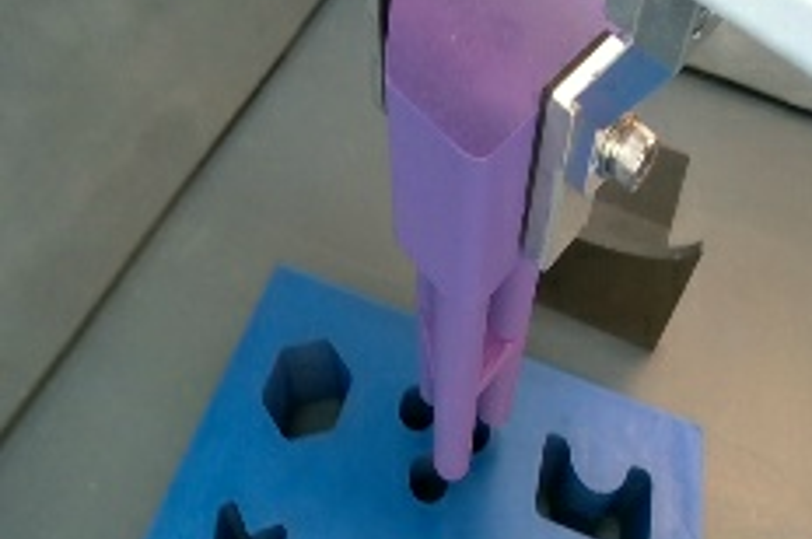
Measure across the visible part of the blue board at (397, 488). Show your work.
True size ~ 23.5 cm
Edges: (173, 488), (698, 488)
Size in pixels = 698 - 173 = 525 px
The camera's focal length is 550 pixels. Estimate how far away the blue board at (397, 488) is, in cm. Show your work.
Depth = focal length * true size / size in pixels = 550 * 23.5 / 525 = 24.6 cm
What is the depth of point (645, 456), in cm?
25.4
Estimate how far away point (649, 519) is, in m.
0.24
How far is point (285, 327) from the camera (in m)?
0.28
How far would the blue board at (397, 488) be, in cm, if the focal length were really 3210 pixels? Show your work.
Depth = focal length * true size / size in pixels = 3210 * 23.5 / 525 = 143.7 cm
